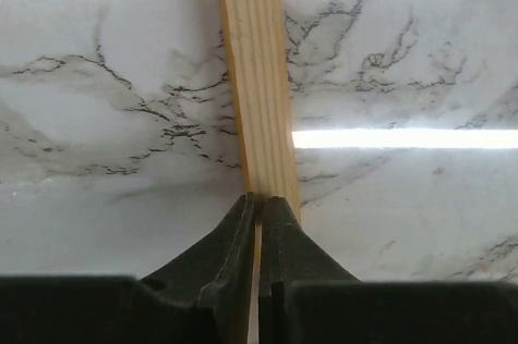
remaining fingertip advance to the pane located at (471, 43): 0.071 m
required lateral move for the pane located at (471, 43): right
